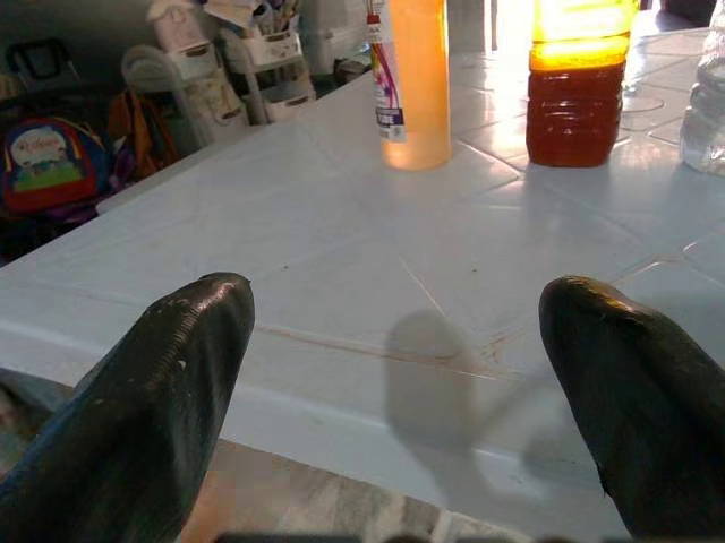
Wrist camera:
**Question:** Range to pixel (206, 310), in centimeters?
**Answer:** Depth: 8.0 centimeters.

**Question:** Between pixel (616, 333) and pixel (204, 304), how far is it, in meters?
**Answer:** Roughly 0.068 meters.

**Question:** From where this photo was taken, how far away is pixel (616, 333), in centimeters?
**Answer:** Approximately 7.2 centimeters.

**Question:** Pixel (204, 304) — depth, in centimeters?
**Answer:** Roughly 8.1 centimeters from the viewpoint.

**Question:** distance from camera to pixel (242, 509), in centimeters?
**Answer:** Close to 98.1 centimeters.

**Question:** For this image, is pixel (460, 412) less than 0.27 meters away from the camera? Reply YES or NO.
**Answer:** YES

